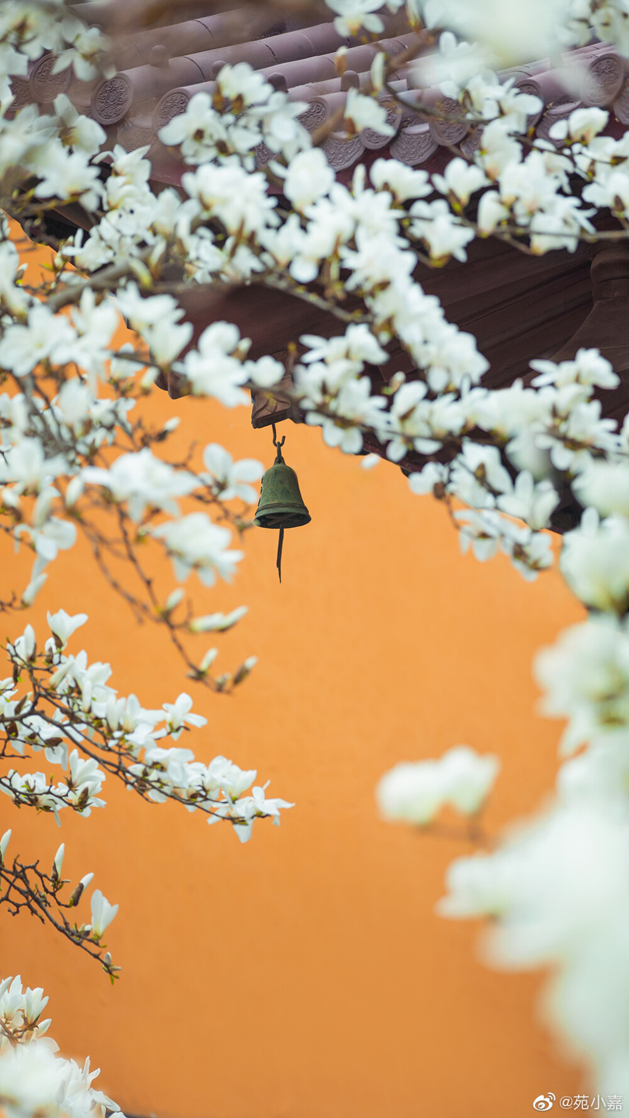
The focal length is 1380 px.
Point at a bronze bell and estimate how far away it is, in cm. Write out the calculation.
Position in the image: (280, 500)
Edges: (273, 424), (281, 580)
Apparent span = √((281 - 273)² + (580 - 424)²) = 156 px
Actual span ≈ 40.0 cm
Distance from the camera = focal length × actual span / apparent span = 1380 × 40.0 / 156 = 353.8 cm
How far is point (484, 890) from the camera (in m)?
1.653
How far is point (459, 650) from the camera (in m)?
4.918
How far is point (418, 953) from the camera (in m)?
4.739
